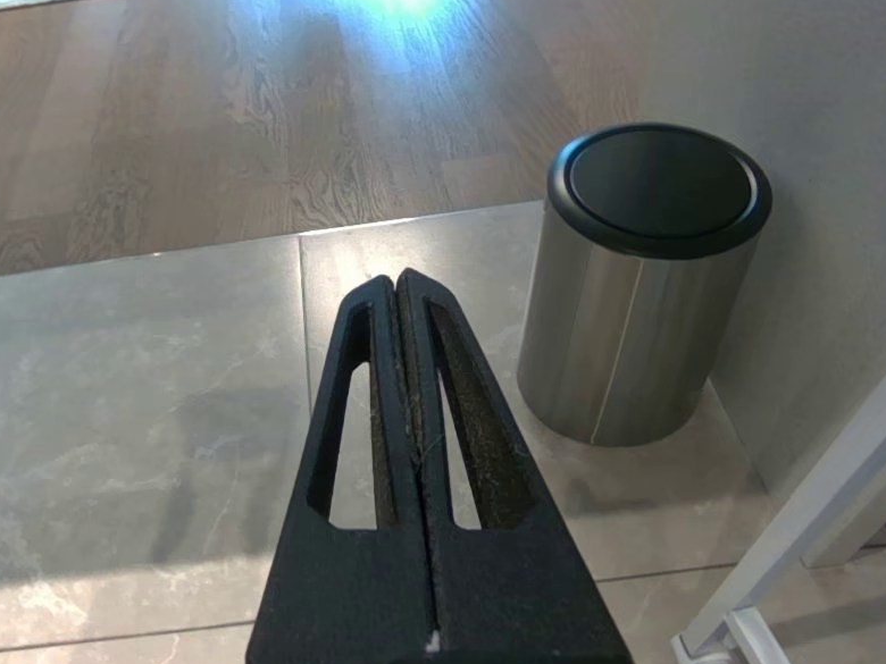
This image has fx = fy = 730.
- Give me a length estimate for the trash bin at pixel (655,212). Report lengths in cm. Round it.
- Best guess, 36 cm.
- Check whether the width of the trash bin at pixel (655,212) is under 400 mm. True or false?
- True.
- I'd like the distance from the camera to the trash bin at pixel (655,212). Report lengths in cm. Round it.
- Roughly 67 cm from the viewpoint.
